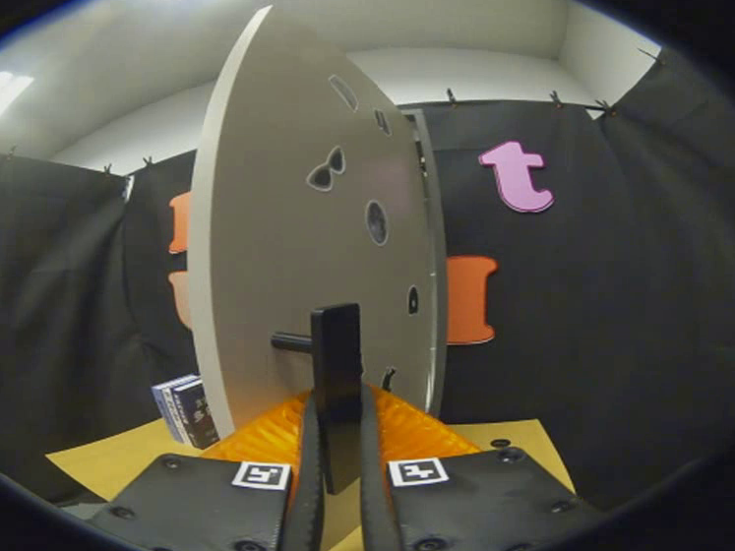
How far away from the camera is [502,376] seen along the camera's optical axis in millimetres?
892

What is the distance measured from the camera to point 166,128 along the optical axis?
1.71 meters

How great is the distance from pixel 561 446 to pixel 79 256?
6.729ft

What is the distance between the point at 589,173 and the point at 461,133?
46.2cm

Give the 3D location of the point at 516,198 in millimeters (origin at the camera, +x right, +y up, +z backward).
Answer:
(458, 269, -890)

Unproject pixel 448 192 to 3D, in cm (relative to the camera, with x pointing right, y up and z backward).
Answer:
(25.1, 29.1, -94.0)

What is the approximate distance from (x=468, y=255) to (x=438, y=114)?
563mm

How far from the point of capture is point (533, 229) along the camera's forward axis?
0.88 metres

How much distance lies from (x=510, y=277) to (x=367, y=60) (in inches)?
65.03

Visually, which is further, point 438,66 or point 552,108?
point 438,66

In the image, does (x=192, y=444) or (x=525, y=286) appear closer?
(x=192, y=444)

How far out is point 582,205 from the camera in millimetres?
835

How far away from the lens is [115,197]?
3.811ft

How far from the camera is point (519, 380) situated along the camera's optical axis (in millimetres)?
878

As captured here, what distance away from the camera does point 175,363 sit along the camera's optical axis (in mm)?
1132

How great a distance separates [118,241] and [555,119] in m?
1.87

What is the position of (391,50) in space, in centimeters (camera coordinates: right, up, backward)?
(18.4, 155.2, -148.5)

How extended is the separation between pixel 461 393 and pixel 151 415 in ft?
4.23

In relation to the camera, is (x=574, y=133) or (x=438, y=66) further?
(x=438, y=66)

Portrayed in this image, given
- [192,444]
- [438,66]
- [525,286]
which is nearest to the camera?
[192,444]

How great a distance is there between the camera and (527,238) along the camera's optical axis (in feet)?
2.89

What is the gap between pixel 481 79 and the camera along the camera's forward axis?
1.38 meters

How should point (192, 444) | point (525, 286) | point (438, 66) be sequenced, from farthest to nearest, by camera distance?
1. point (438, 66)
2. point (525, 286)
3. point (192, 444)
